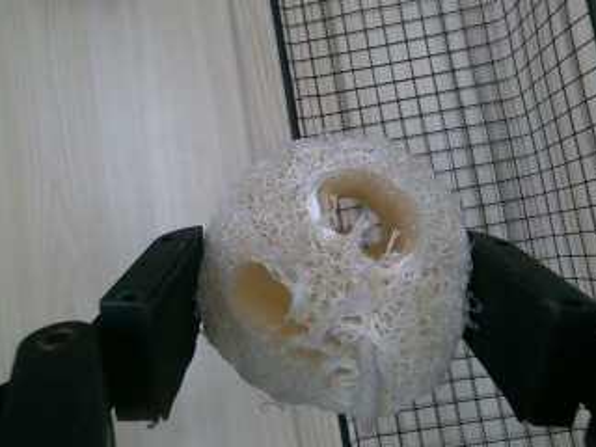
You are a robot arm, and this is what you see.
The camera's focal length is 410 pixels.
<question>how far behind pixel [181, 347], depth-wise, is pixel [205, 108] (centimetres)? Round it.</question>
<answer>19 cm</answer>
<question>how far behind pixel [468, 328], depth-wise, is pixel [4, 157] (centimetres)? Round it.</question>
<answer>19 cm</answer>
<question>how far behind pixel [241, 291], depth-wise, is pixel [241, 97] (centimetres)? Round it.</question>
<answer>19 cm</answer>
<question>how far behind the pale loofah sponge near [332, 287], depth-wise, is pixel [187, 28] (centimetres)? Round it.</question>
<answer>20 cm</answer>
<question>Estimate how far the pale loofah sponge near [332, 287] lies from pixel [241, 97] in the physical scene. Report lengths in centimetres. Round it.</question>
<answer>22 cm</answer>
